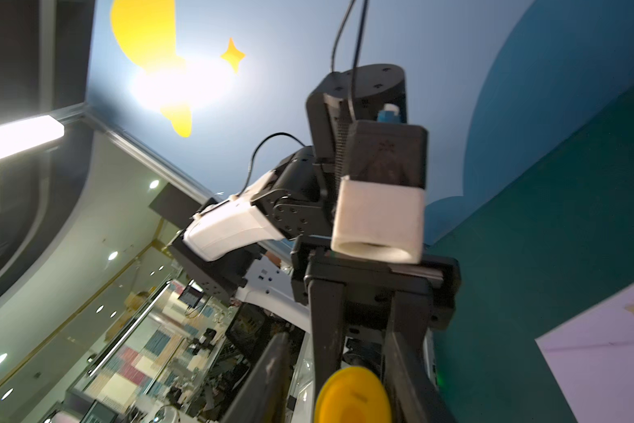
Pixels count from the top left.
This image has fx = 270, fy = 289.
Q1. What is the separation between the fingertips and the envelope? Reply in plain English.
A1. Estimated at 353 millimetres.

